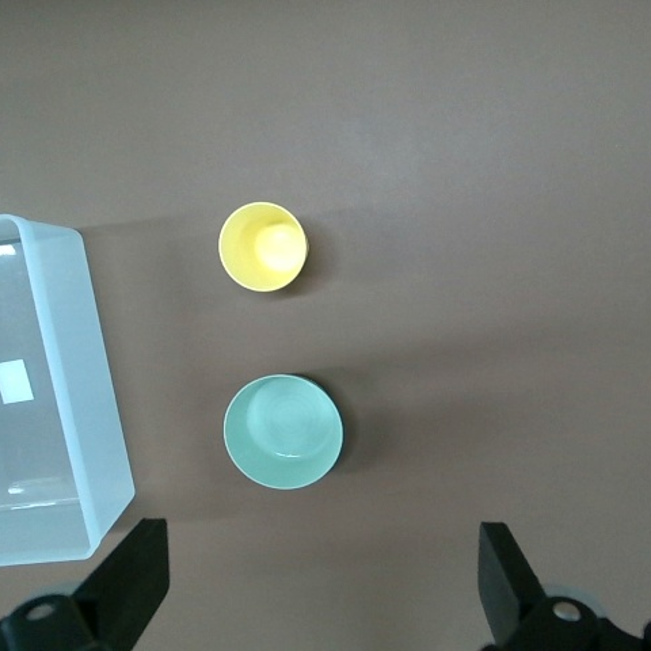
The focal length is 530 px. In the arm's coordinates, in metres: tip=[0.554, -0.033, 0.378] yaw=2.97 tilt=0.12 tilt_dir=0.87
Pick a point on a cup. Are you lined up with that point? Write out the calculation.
Cup: pixel (263, 247)
Where the gripper would land: (372, 319)
Offset right in the picture: about -0.107 m
Offset up in the picture: about 0.076 m
Picture right, in the arm's axes = (cos(yaw), sin(yaw)) = (cos(2.97), sin(2.97)) = (-0.985, 0.171)
Picture up, in the arm's axes = (-sin(yaw), cos(yaw)) = (-0.171, -0.985)
Move = offset right * picture right + offset up * picture up = -0.107 * (-0.985, 0.171) + 0.076 * (-0.171, -0.985) = (0.092, -0.093) m
Target = tip + move = (0.554, -0.033) + (0.092, -0.093) = (0.646, -0.126) m
Distance to move = sqrt(0.092^2 + (-0.093)^2) = 0.131 m
Lined up (within 0.02 m)? 0.131 >= 0.02, so no
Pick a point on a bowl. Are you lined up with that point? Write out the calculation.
Bowl: pixel (284, 431)
Where the gripper would land: (372, 319)
Offset right in the picture: about -0.099 m
Offset up in the picture: about -0.122 m
Picture right, in the arm's axes = (cos(yaw), sin(yaw)) = (cos(2.97), sin(2.97)) = (-0.985, 0.171)
Picture up, in the arm's axes = (-sin(yaw), cos(yaw)) = (-0.171, -0.985)
Move = offset right * picture right + offset up * picture up = -0.099 * (-0.985, 0.171) + (-0.122) * (-0.171, -0.985) = (0.118, 0.103) m
Target = tip + move = (0.554, -0.033) + (0.118, 0.103) = (0.672, 0.070) m
Distance to move = sqrt(0.118^2 + 0.103^2) = 0.157 m
Lined up (within 0.02 m)? 0.157 >= 0.02, so no
